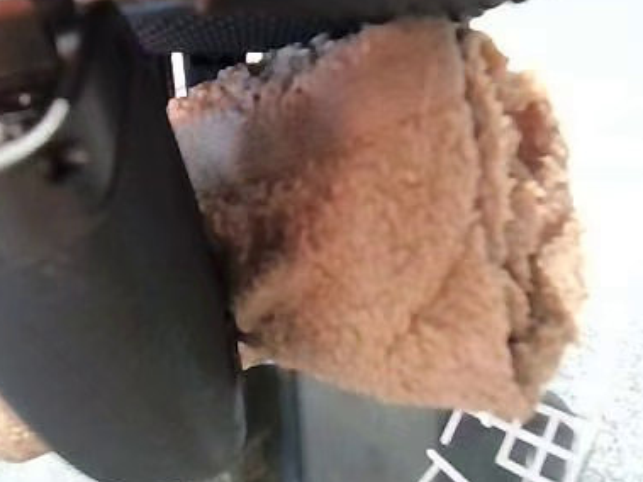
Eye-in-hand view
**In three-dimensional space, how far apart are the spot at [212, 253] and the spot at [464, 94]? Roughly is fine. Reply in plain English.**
Looks like 4 centimeters.

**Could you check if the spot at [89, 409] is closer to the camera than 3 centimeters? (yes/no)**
no

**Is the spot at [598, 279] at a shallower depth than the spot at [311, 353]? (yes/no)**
no

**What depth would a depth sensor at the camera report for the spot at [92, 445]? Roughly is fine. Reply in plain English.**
Roughly 8 centimeters from the viewpoint.

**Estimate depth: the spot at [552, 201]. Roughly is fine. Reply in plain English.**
About 8 centimeters from the camera.

